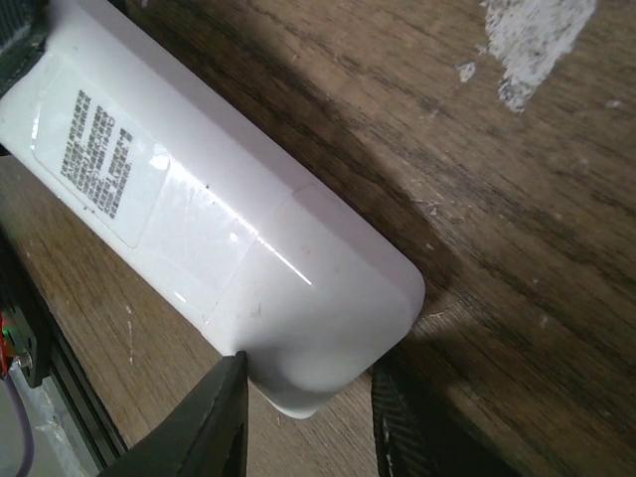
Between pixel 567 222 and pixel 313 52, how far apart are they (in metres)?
0.066

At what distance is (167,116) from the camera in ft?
0.275

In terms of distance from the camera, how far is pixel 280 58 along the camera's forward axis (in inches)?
3.86

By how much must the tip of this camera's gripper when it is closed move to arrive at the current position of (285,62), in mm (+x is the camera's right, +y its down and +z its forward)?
(-9, -79, 2)

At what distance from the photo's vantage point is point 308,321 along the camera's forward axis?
83mm

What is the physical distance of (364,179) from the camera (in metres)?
0.090

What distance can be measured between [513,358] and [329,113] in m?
0.066

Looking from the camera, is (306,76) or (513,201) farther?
(306,76)

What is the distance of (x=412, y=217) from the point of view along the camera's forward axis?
8.4 centimetres

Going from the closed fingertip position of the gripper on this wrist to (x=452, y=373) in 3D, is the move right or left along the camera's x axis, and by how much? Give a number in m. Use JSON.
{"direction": "right", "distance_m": 0.029}

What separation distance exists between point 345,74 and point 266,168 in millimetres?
29

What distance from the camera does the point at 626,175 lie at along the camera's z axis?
0.198ft

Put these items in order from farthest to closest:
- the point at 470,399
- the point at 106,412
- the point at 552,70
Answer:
the point at 106,412, the point at 470,399, the point at 552,70

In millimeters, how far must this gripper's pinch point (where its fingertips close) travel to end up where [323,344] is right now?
16

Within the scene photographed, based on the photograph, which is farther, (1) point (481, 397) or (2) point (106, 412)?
(2) point (106, 412)

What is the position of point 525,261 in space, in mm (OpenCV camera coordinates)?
(39, 4, 72)

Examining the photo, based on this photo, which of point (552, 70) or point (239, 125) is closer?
point (552, 70)

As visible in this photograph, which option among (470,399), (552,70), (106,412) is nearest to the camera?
(552,70)

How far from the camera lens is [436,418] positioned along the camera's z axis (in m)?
0.062

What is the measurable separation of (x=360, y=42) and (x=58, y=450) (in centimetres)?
35.2

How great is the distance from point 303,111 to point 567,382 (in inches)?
3.19

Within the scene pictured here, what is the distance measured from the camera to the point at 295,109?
0.098 m

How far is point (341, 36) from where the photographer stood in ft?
0.283

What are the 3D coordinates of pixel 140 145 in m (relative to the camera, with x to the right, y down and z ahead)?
(-0.039, -0.021, 0.087)

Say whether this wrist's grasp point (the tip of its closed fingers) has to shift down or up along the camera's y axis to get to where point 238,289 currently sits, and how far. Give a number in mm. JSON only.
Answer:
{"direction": "up", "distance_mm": 23}

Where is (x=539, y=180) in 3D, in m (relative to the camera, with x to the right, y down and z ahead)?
(0.039, -0.010, 0.068)

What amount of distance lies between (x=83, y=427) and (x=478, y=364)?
279mm
